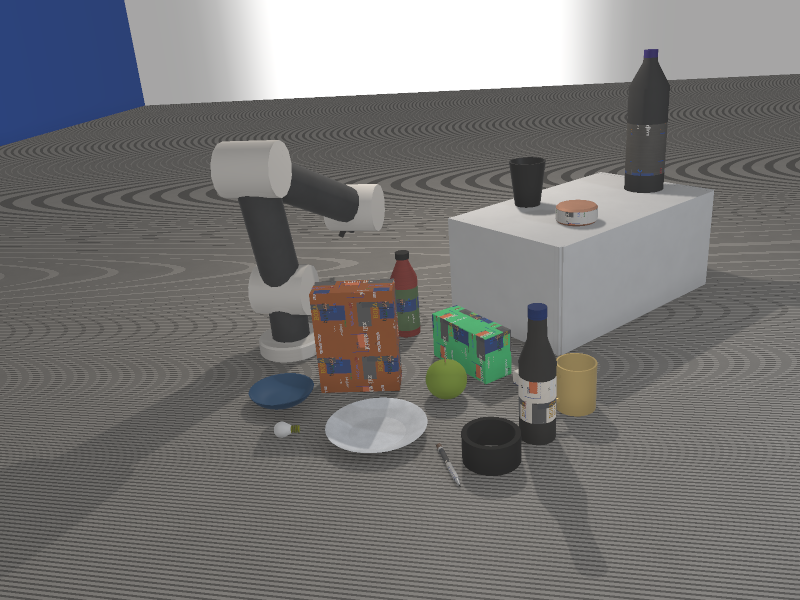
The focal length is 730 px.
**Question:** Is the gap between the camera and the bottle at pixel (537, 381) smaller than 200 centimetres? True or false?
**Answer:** True

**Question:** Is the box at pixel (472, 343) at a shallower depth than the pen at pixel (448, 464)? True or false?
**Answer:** False

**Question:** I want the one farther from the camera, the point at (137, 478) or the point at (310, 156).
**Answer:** The point at (310, 156)

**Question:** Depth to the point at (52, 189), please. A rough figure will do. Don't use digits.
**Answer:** Three hundred thirty-one centimetres

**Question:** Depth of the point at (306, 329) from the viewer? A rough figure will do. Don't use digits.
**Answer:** One hundred fifty-five centimetres

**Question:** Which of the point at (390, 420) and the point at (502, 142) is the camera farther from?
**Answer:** The point at (502, 142)

